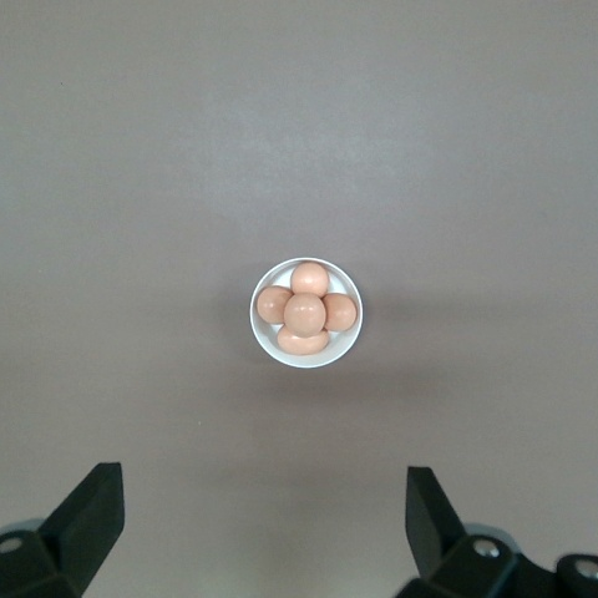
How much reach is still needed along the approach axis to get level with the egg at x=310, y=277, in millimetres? 345 millimetres
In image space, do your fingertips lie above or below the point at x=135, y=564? Above
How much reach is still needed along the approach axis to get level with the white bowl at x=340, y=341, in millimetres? 360 millimetres
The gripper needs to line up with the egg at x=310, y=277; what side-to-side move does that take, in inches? 1.0 inches to the right
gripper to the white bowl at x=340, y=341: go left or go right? Right
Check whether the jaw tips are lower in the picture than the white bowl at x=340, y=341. Yes
